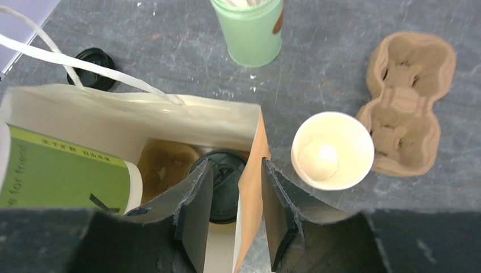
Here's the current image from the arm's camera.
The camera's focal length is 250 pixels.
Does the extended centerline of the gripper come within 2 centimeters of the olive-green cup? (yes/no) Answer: No
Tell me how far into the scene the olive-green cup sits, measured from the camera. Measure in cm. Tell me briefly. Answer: Measured from the camera, the olive-green cup is 35.0 centimeters away.
